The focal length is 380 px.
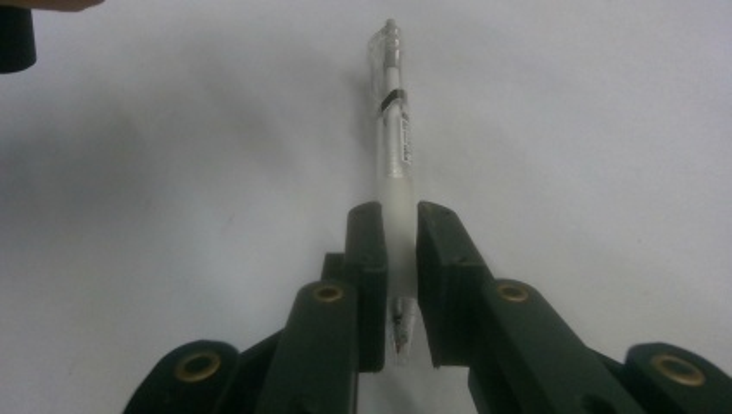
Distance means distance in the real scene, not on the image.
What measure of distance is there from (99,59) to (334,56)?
0.380ft

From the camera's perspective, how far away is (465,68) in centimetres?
18.2

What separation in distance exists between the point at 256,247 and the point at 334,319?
72mm

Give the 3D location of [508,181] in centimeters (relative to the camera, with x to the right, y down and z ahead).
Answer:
(5.4, -1.0, 14.2)

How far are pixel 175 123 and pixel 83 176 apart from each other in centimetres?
4.0

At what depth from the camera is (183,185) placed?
5.52 inches

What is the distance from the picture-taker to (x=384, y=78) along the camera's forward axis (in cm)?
15.5

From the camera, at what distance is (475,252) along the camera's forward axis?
0.075 meters

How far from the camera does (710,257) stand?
12.4cm

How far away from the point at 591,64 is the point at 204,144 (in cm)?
18.7

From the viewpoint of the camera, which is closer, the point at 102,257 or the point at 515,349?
the point at 515,349

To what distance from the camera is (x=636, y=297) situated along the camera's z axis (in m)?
0.116

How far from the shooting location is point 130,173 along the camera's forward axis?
14.3 cm

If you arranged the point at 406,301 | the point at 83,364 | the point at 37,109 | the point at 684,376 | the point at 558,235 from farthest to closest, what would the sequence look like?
the point at 37,109
the point at 558,235
the point at 83,364
the point at 406,301
the point at 684,376

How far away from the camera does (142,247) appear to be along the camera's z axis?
4.94 inches

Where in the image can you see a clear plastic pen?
(396,130)

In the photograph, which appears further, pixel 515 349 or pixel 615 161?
pixel 615 161

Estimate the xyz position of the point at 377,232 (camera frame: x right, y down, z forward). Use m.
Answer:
(0.003, 0.006, 0.084)
